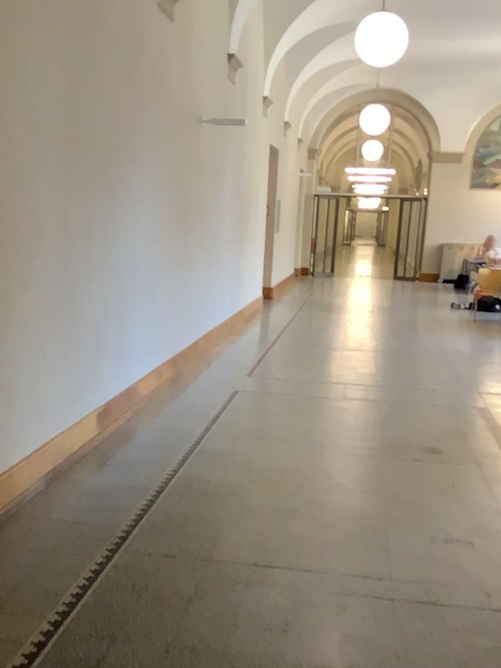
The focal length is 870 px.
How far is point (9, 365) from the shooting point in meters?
4.23

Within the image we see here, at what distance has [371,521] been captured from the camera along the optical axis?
439 cm

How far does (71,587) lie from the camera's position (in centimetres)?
344

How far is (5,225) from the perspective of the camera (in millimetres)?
4101

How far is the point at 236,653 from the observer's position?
9.79ft

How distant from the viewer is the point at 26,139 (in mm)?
4281

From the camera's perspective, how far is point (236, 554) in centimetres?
389

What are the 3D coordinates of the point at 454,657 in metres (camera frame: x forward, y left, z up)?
(3.06, -0.73, -1.15)

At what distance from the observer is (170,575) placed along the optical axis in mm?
3625

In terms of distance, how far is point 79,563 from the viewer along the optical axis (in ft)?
12.1

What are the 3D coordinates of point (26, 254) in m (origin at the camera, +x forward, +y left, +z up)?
(4.34, 1.11, 0.39)
